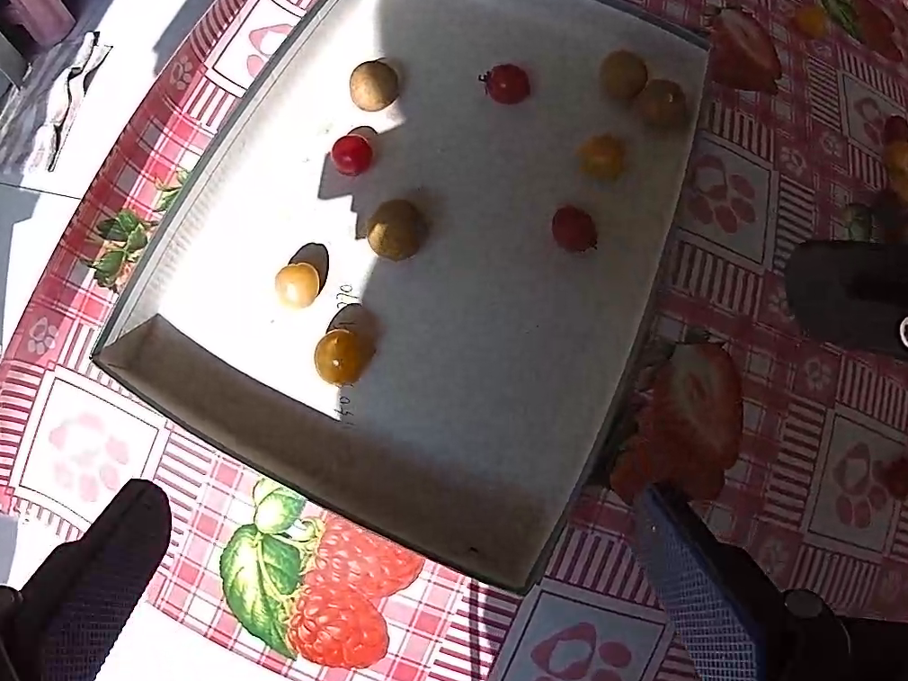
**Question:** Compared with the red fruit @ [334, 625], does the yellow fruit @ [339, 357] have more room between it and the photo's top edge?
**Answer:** no

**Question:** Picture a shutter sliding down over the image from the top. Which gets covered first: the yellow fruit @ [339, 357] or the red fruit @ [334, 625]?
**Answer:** the yellow fruit

